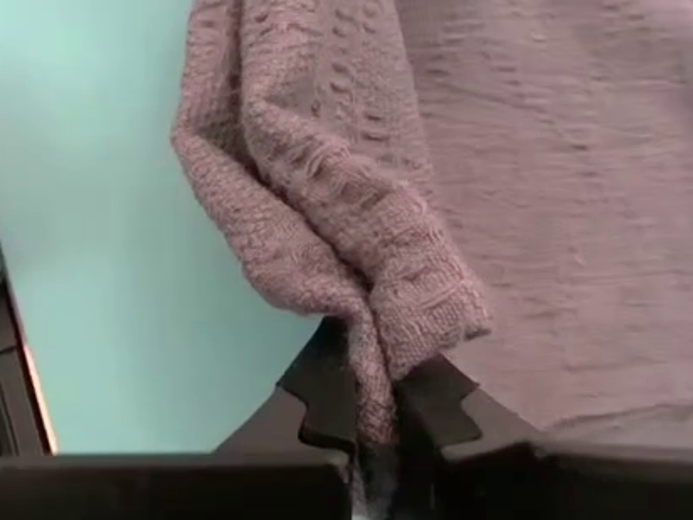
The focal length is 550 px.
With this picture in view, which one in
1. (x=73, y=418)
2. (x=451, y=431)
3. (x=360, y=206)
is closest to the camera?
(x=451, y=431)

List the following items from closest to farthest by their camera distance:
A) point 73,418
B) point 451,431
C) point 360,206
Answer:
point 451,431
point 360,206
point 73,418

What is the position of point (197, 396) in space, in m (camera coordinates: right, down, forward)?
(-0.049, 0.045, 0.173)

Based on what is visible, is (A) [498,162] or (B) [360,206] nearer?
(B) [360,206]

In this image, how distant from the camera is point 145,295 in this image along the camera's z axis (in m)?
0.182

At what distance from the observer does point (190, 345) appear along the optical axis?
17.9 cm

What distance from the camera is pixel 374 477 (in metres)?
0.082

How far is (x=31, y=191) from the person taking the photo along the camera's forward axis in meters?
0.187

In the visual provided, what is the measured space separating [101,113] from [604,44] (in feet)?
0.668

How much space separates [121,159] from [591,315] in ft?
0.585

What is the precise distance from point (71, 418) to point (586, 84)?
0.224m

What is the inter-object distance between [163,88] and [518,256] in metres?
0.151

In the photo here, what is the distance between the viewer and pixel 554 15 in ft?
0.730

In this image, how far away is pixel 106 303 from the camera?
0.586 feet

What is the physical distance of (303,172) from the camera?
0.104 m

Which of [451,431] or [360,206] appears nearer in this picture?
[451,431]

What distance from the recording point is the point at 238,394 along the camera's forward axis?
0.176 metres

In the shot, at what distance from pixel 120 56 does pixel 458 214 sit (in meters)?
0.150

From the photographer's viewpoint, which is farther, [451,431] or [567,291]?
[567,291]

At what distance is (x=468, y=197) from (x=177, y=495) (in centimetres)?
17.8

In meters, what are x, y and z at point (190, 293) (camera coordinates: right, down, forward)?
(-0.055, 0.012, 0.184)

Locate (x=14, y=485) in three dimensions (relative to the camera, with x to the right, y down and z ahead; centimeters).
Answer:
(-2.0, 1.4, 3.1)

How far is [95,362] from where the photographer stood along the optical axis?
0.563 feet
